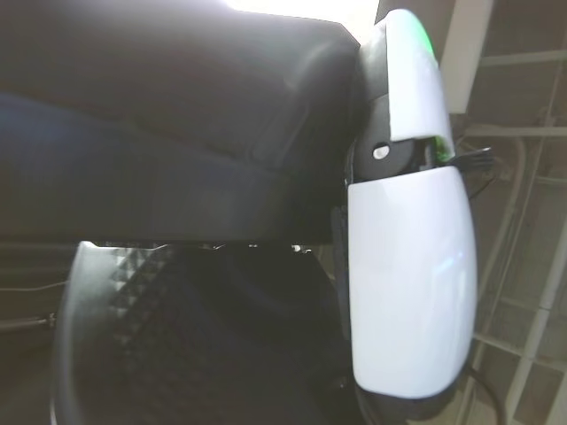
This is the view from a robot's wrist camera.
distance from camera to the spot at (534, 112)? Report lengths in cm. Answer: It's about 158.2 cm away.
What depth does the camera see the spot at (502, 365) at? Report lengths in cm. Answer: 188.9 cm or so.
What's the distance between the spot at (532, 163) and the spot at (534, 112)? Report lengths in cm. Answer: About 28.1 cm apart.
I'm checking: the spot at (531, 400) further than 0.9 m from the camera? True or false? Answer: True.
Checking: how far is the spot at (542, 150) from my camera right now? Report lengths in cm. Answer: Maybe 162.4 cm.
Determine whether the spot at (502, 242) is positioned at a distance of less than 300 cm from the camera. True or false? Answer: True.
